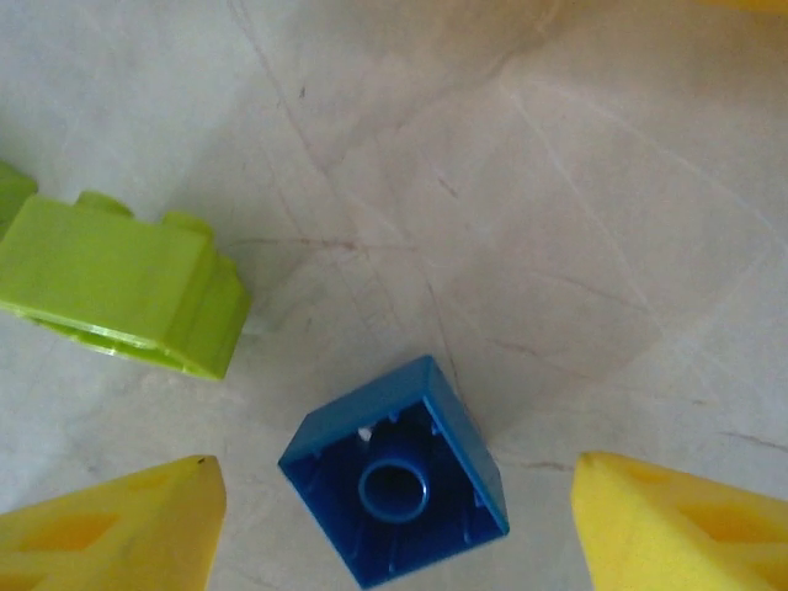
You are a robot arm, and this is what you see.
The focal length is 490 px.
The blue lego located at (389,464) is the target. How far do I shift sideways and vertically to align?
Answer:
left by 0.1 cm, up by 0.7 cm
